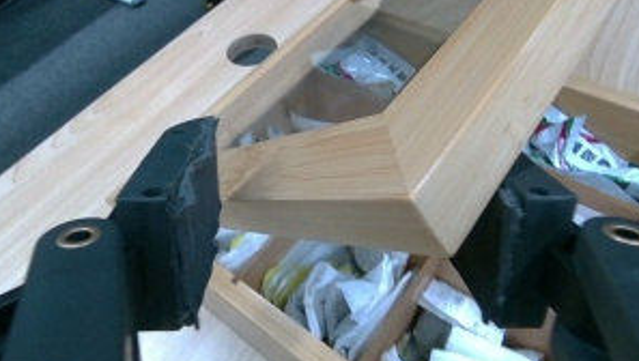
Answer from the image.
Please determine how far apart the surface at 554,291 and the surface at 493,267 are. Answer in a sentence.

I get 10 millimeters.

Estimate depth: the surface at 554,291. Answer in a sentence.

It's about 80 millimeters away.

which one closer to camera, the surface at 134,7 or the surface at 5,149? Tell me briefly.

the surface at 5,149

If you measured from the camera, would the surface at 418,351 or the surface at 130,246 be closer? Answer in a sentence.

It looks like the surface at 130,246 is nearer.

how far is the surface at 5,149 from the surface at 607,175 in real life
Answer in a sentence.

That's roughly 1536 millimeters.

